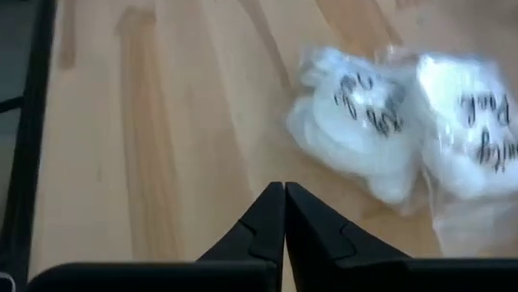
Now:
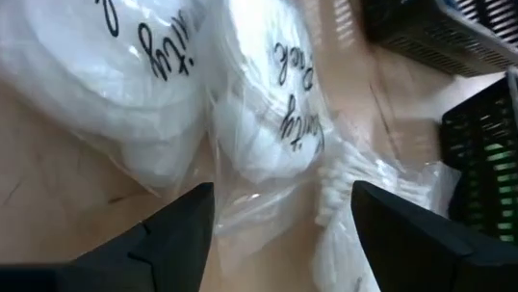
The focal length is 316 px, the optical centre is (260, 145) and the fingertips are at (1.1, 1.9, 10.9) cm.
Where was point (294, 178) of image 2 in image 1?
[508, 196]
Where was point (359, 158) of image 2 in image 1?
out of view
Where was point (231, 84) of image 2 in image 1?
[429, 132]
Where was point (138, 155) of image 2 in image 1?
[378, 184]
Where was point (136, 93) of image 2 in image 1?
[370, 147]
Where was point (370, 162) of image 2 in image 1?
out of view
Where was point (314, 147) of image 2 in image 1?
out of view
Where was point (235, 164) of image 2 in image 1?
[440, 184]
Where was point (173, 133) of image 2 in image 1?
[397, 168]
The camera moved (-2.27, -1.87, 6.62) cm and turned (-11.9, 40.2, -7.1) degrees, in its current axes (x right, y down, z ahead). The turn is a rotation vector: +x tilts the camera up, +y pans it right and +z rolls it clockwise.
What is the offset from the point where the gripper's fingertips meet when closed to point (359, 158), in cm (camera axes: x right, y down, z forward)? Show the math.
Same point in image 1: out of view, so can't triangulate
Depth ≈ 15.2 cm
Right of the camera = (x - centre x) × depth / focal length = (359 - 260) × 15.2 / 316 = 4.8 cm
Down from the camera = (y - centre y) × depth / focal length = (158 - 145) × 15.2 / 316 = 0.6 cm
From the fingertips = (right, down, depth) - fingertips = (4.8, 0.6, 15.2) - (1.1, 1.9, 10.9) = (3.7, -1.3, 4.3) cm
Between the fingers? no
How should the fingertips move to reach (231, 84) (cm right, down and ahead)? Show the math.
Same point in image 1: (429, 132)
Lens distortion: small
With the camera's turn undone = (429, 132) rotated by (11.9, -40.2, 7.1) degrees = (198, 73)
Parallax in x = 198 - 231 = -33 px
Pixels from centre = 198 - 260 = -62 px
Depth = (focal length × move right - pixels from centre × move ahead) / parallax = (316 × (-2.27) - (-62) × 6.62) / (-33) = (-717.32 - (-410.44)) / (-33) = -306.88 / (-33) = 9.3 cm
Right of the camera = (x - centre x) × depth / focal length = (231 - 260) × 9.3 / 316 = -0.9 cm
Down from the camera = (y - centre y) × depth / focal length = (84 - 145) × 9.3 / 316 = -1.8 cm
From the fingertips = (right, down, depth) - fingertips = (-0.9, -1.8, 9.3) - (1.1, 1.9, 10.9) = (-2.0, -3.7, -1.6) cm
Between the fingers? no
